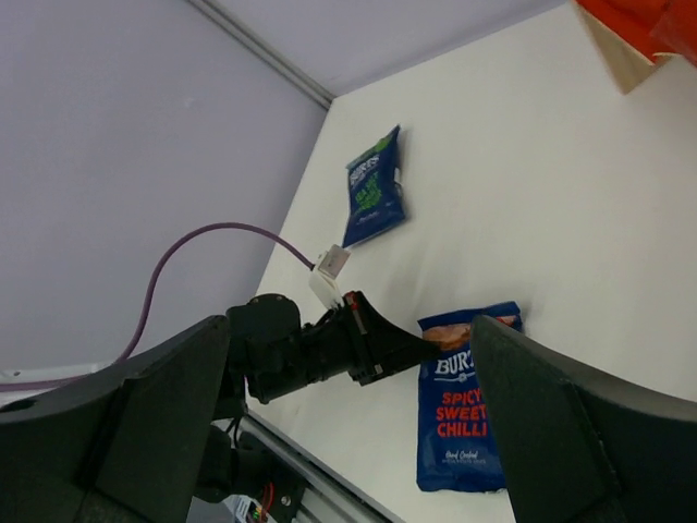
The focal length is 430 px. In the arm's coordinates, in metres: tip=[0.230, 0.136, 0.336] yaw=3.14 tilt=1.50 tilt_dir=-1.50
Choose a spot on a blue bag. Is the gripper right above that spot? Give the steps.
Blue bag: pixel (455, 454)
Where the gripper would land: (641, 451)
Error right in the image: about -0.156 m
Error up in the image: about 0.016 m
Image right, in the arm's axes = (cos(yaw), sin(yaw)) = (cos(3.14), sin(3.14)) = (-1.000, 0.002)
Image up, in the arm's axes = (-sin(yaw), cos(yaw)) = (-0.002, -1.000)
Move = error right * image right + error up * image up = -0.156 * (-1.000, 0.002) + 0.016 * (-0.002, -1.000) = (0.156, -0.016) m
Target = tip + move = (0.230, 0.136) + (0.156, -0.016) = (0.386, 0.120) m
Distance to move = sqrt(0.156^2 + (-0.016)^2) = 0.157 m
Lined up (within 0.02 m)? 0.157 >= 0.02, so no
